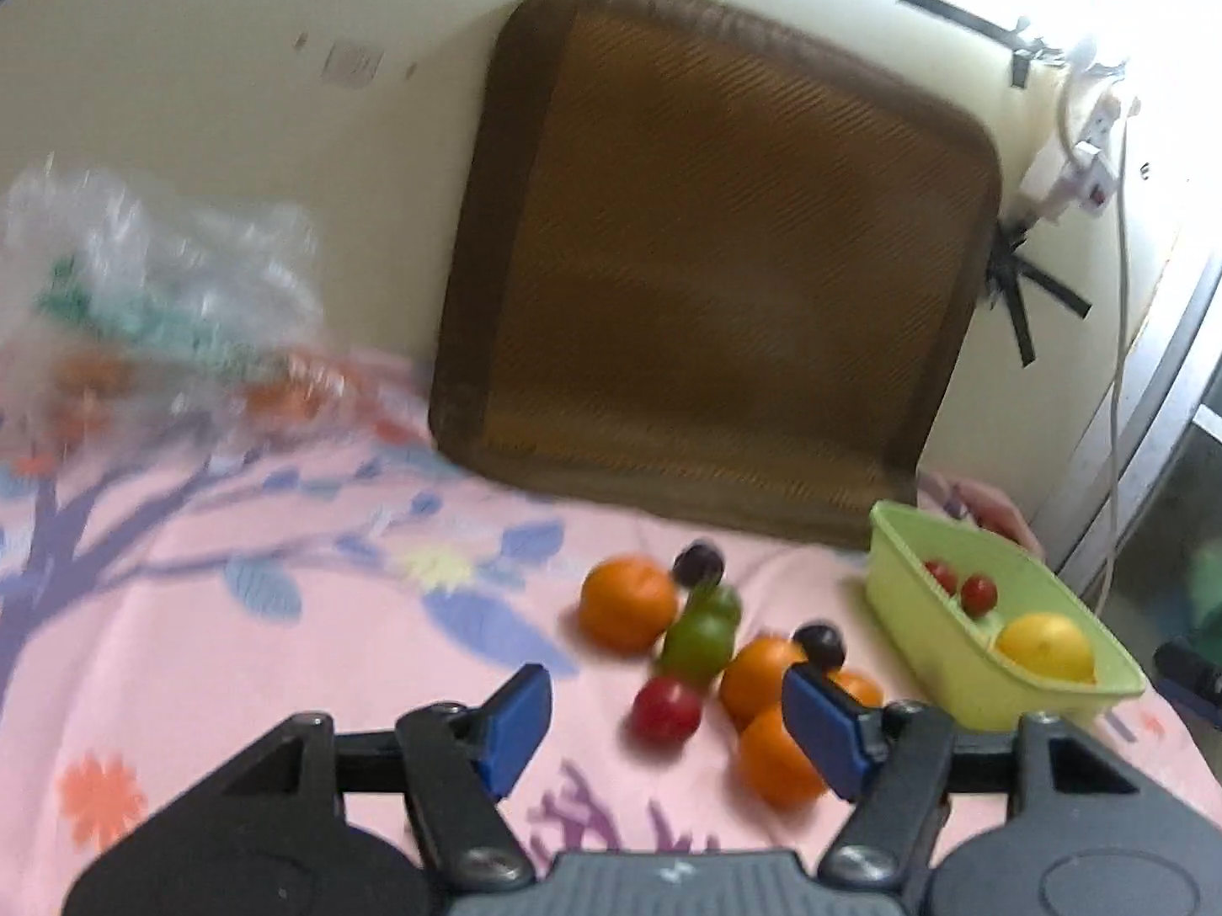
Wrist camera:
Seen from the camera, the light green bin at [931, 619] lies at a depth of 12.2 inches.
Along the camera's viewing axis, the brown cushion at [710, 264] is 15.0 inches out.
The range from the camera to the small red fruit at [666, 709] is 8.6 inches.
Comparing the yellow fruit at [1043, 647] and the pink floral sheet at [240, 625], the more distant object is the yellow fruit.
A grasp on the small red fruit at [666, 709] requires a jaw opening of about 1.0 inches.
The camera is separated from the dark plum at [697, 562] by 12.6 inches.
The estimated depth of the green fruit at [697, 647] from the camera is 9.9 inches.
